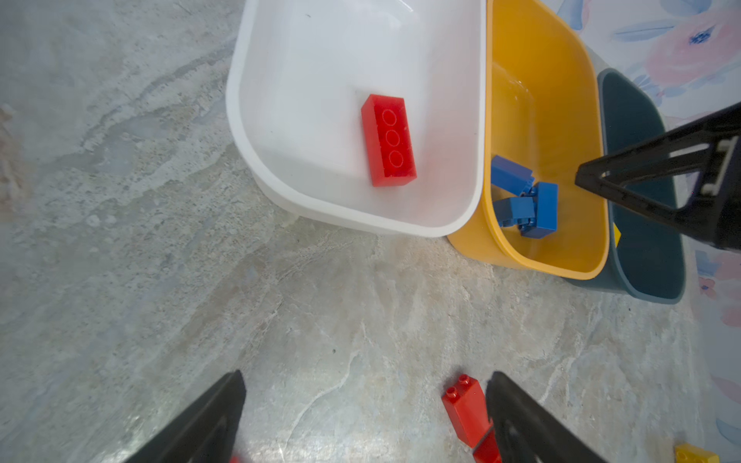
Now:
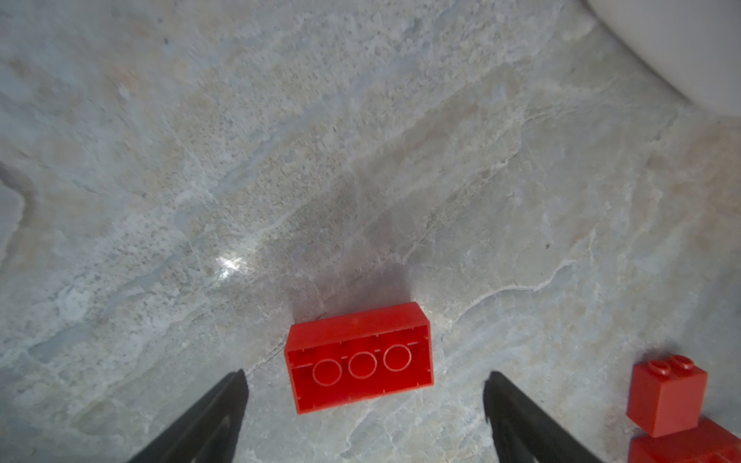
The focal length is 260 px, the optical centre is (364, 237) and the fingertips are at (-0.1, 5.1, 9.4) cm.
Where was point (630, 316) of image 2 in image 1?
[419, 365]
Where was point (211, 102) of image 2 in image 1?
out of view
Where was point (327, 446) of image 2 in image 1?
out of view
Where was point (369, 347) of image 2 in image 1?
out of view
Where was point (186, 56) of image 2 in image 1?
out of view
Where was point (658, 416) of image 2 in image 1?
[465, 431]
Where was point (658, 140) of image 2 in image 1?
[374, 254]
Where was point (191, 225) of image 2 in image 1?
out of view
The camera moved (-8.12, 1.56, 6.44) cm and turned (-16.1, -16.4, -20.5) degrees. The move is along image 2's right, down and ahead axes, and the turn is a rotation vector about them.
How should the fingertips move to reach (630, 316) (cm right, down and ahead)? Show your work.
Match in image 1: (419, 365)
Lens distortion: small
With the camera's turn undone = (419, 365) rotated by (16.1, 16.4, 20.5) degrees = (456, 314)
Parallax in x = 456 - 630 = -174 px
Pixels from centre = 456 - 364 = 92 px
Depth = (focal length * move right - pixels from centre * move ahead) / parallax = (260 * (-8.12) - 92 * 6.44) / (-174) = (-2111.2 - 592.48) / (-174) = -2703.68 / (-174) = 15.5 cm
Right of the camera ~ 16.0 cm
Down from the camera ~ 4.4 cm
Offset = (right, down, depth) - fingertips = (16.0, 4.4, 15.5) - (-0.1, 5.1, 9.4) = (16.1, -0.7, 6.1) cm
Is that point where the fingertips would close? no
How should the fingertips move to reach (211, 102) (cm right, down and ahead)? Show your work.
Match in image 1: out of view, so can't triangulate
Depth ~ 10.7 cm
Right of the camera ~ -6.3 cm
Down from the camera ~ -5.2 cm
Offset = (right, down, depth) - fingertips = (-6.3, -5.2, 10.7) - (-0.1, 5.1, 9.4) = (-6.2, -10.3, 1.3) cm
Is that point where the fingertips would close? no
